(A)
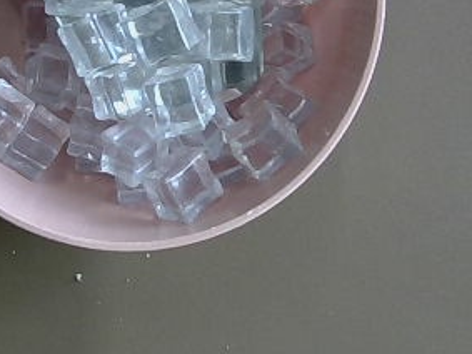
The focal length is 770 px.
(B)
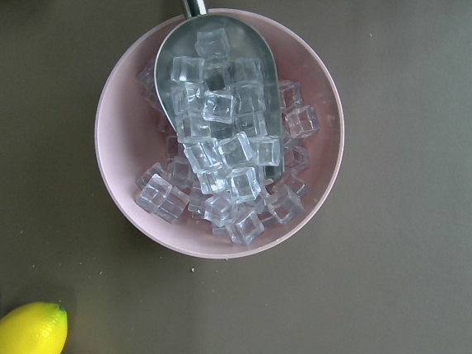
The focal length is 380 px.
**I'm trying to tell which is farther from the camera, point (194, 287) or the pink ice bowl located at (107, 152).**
The more distant is point (194, 287).

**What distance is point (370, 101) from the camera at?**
Depth: 40 cm.

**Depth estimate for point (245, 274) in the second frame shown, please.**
I'd estimate 40 cm.

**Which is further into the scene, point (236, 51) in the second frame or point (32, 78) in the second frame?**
point (32, 78) in the second frame

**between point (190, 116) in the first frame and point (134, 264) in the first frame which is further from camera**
Point (134, 264) in the first frame is further away.

